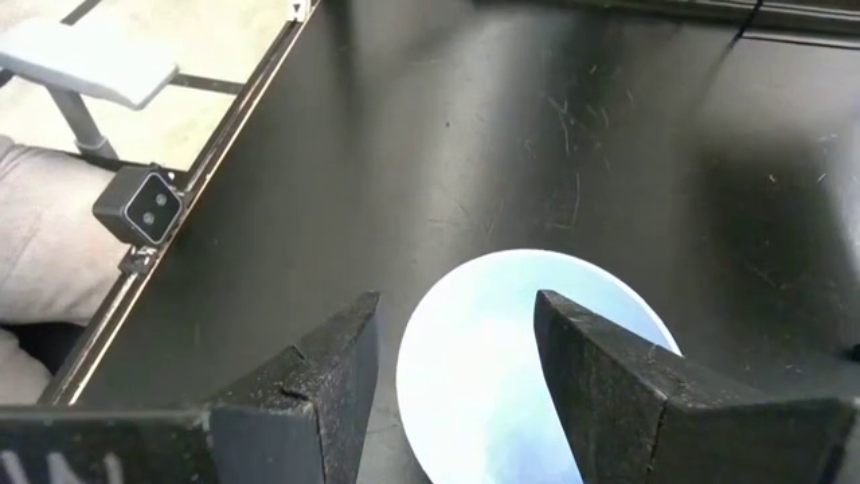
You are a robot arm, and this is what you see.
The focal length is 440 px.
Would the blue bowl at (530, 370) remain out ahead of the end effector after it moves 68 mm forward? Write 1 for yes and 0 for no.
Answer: 1
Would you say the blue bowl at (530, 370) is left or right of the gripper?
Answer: Right.
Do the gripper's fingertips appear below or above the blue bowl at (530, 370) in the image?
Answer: Above.
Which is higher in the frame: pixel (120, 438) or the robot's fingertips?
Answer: The robot's fingertips.
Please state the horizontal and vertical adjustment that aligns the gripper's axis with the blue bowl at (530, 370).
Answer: Right by 57 mm / down by 126 mm.
